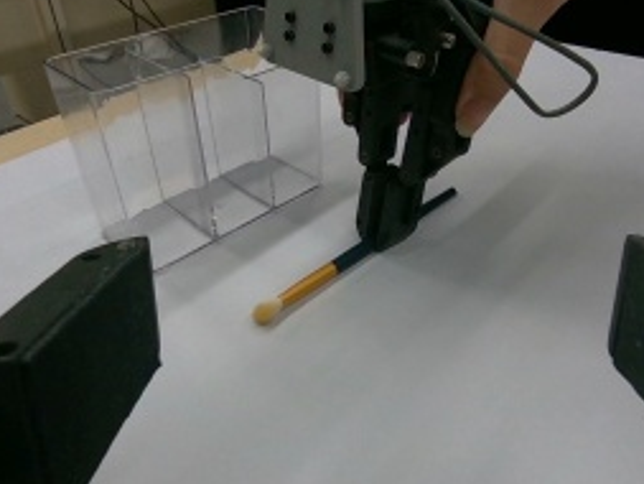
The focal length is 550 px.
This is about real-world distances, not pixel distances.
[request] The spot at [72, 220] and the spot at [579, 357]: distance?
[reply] 28.4 centimetres
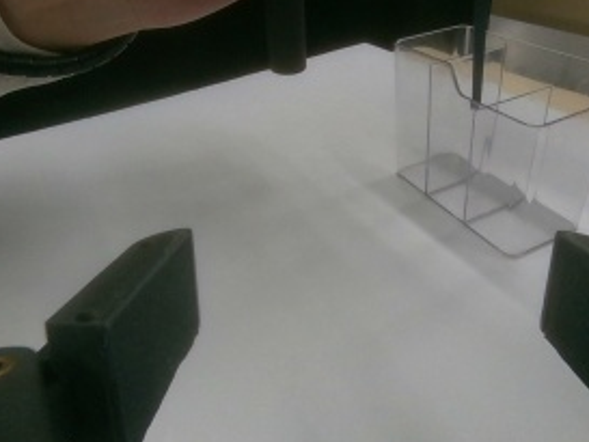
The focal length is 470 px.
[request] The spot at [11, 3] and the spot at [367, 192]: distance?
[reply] 23.7 centimetres
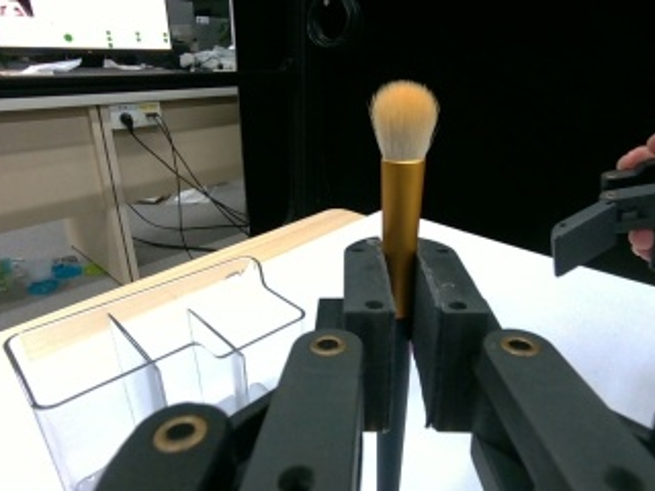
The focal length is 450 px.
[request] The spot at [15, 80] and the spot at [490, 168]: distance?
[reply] 105.5 centimetres
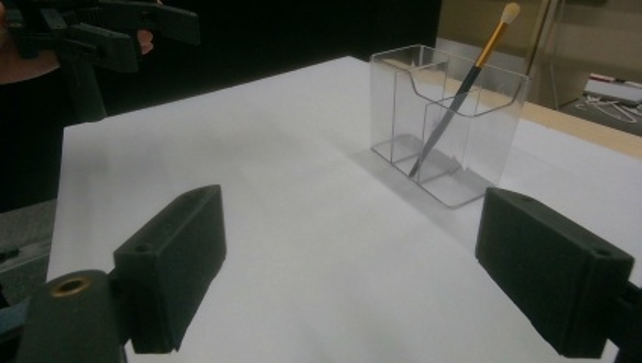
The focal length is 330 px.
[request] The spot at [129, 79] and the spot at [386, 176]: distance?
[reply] 90.8 centimetres
